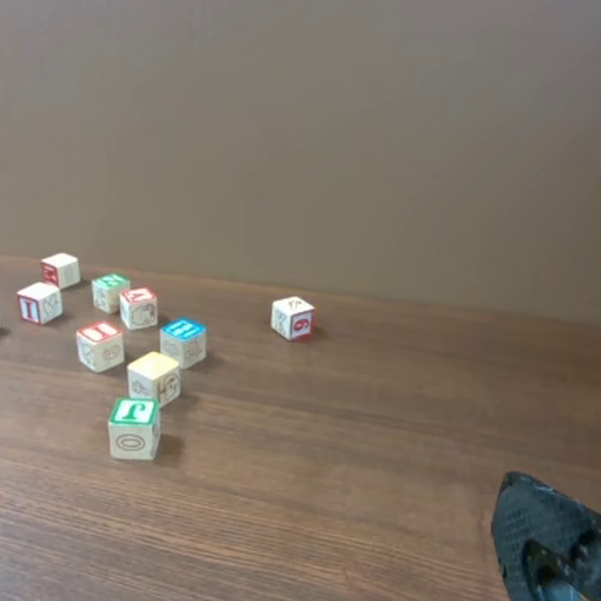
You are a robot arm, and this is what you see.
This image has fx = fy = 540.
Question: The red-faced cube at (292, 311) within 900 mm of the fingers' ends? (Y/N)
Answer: Y

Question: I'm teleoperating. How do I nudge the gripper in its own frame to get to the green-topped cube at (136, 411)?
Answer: Left: 67 mm, down: 150 mm, forward: 229 mm

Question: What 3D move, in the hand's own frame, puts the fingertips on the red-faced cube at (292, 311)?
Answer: Right: 54 mm, down: 154 mm, forward: 394 mm

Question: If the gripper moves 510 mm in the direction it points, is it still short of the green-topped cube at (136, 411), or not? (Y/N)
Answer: N

